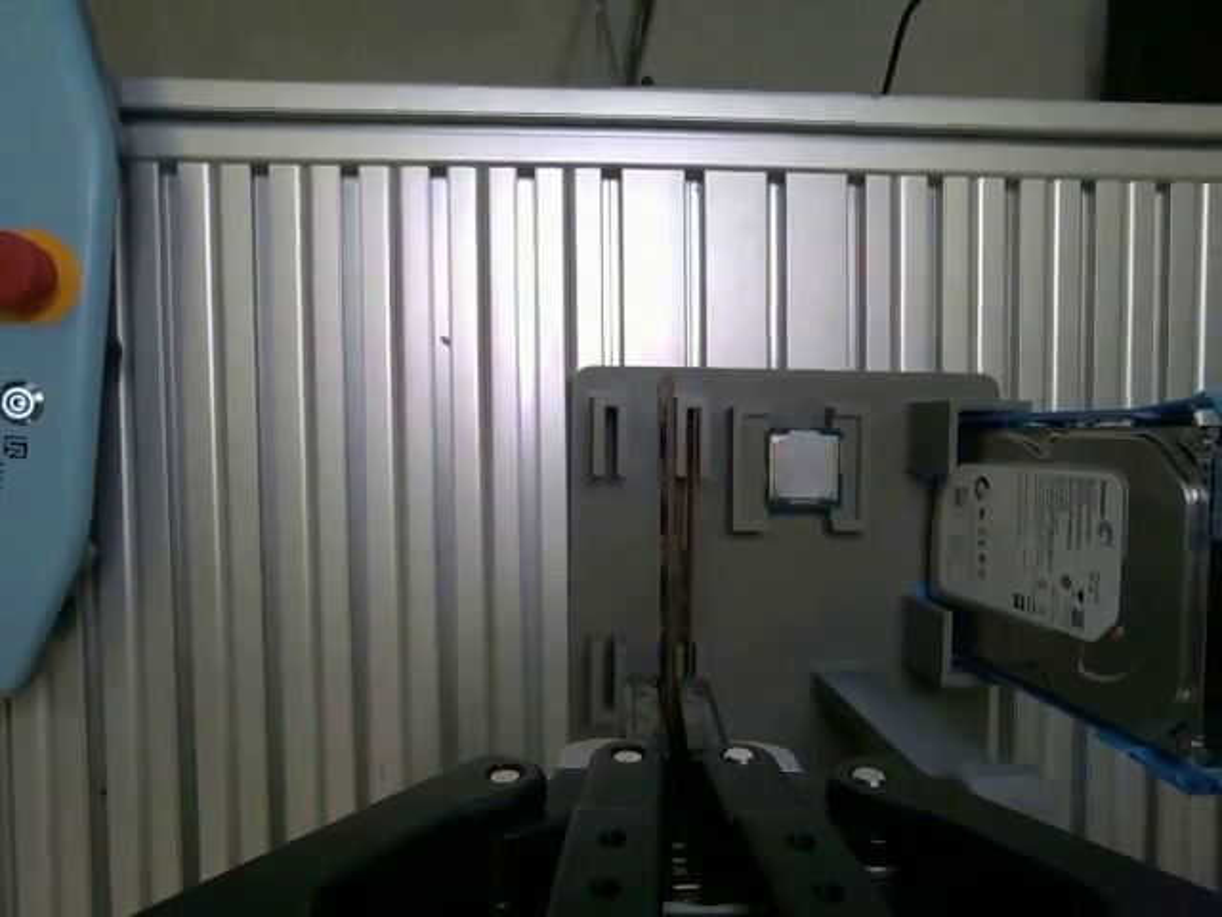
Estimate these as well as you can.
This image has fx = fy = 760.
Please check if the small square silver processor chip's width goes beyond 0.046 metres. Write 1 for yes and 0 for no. 0
